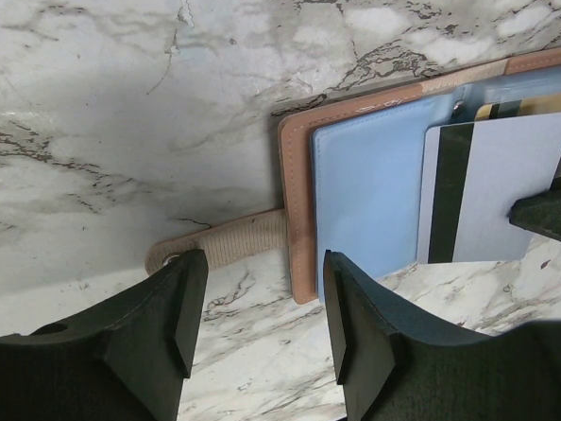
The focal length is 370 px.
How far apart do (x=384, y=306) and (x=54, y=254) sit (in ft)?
0.379

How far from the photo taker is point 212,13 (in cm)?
10.5

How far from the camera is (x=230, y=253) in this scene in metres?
0.161

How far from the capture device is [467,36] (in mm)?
138

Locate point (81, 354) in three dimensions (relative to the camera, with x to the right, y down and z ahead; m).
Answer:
(-0.032, 0.023, 0.059)

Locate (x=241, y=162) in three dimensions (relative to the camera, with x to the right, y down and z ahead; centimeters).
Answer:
(-1.4, -1.8, 13.7)

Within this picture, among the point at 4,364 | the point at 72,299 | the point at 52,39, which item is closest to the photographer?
the point at 4,364

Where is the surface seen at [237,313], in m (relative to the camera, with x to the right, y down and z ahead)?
(-0.022, 0.052, 0.188)

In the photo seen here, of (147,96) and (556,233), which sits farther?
(556,233)

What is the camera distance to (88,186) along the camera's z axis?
0.400 feet

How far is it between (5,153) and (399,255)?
167mm

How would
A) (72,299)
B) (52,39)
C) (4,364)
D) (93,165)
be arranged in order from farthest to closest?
1. (72,299)
2. (93,165)
3. (52,39)
4. (4,364)

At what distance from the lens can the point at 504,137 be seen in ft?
0.497

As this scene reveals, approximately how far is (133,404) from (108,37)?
0.302 ft

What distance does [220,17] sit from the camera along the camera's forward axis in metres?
0.106

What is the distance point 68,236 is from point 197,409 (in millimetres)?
156

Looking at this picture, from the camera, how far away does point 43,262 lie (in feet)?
0.436

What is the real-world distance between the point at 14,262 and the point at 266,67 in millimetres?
110

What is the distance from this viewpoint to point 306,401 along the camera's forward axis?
0.279 m

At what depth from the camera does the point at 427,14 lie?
5.01 inches

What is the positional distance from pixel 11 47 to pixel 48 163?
0.109 ft

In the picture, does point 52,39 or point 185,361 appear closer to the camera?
point 52,39
